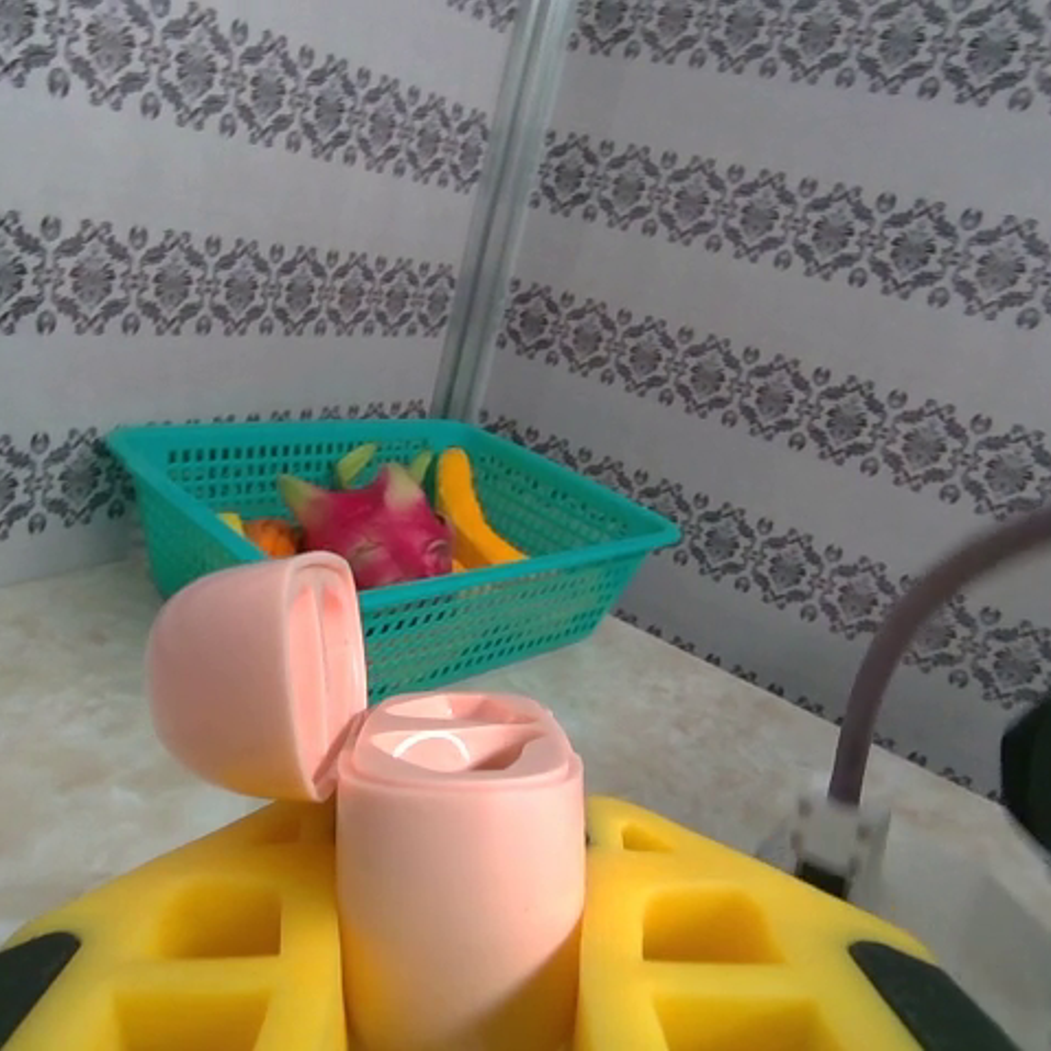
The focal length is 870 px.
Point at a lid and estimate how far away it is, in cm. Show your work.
Position in the image: (257, 657)
Edges: (256, 564), (256, 795)
Span in the image = 795 − 564 = 231 px
True span ≈ 2.0 cm
Distance from the camera = focal length × true span ÷ span in the image = 870 × 2.0 ÷ 231 = 7.5 cm
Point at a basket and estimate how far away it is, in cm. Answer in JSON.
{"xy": [448, 628], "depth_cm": 52.2}
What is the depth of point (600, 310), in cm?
78.6
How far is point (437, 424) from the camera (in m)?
0.78
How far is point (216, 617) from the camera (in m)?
0.07
